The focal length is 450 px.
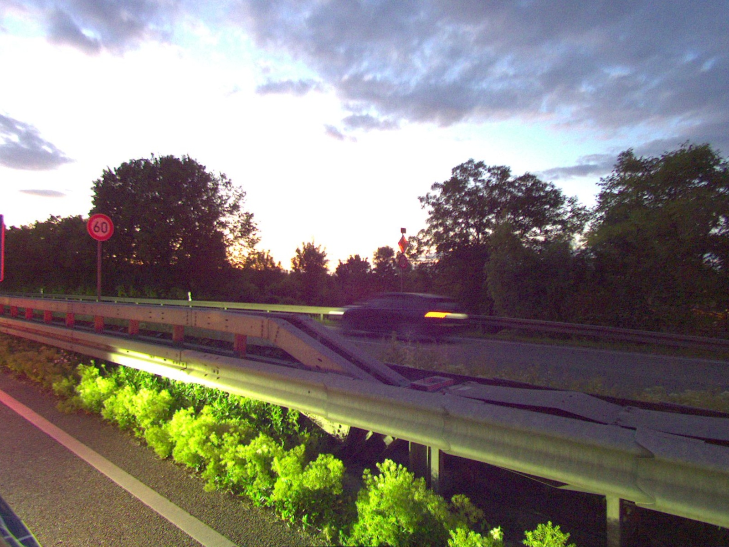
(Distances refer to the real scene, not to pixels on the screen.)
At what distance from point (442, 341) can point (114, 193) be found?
3463 cm

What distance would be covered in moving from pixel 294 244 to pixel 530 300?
28352 mm

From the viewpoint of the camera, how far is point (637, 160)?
50.2 ft

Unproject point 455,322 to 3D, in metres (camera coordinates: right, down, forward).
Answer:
(2.49, 1.31, 12.54)

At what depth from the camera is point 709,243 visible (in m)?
14.0

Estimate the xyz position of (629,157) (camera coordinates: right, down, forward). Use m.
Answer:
(8.94, -3.80, 15.70)

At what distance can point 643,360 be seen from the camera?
1073 cm

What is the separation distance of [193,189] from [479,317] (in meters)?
27.2

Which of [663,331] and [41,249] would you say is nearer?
[663,331]

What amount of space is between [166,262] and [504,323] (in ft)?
87.6

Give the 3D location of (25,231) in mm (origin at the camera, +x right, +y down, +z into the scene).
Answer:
(-45607, -5444, 59447)

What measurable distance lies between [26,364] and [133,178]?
112ft

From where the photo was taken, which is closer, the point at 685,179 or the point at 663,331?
the point at 685,179

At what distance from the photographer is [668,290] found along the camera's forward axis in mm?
16216

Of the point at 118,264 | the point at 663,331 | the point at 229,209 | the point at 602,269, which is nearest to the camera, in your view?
the point at 663,331

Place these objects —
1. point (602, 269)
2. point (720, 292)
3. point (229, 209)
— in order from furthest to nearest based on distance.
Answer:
point (229, 209) > point (602, 269) > point (720, 292)

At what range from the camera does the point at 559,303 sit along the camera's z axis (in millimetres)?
17642

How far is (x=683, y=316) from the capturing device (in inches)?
586

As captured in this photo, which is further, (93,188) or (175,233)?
(93,188)

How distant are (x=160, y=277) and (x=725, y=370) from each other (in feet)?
118

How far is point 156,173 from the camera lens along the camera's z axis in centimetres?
3642

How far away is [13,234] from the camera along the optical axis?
221ft

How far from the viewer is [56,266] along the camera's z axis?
50.6 metres
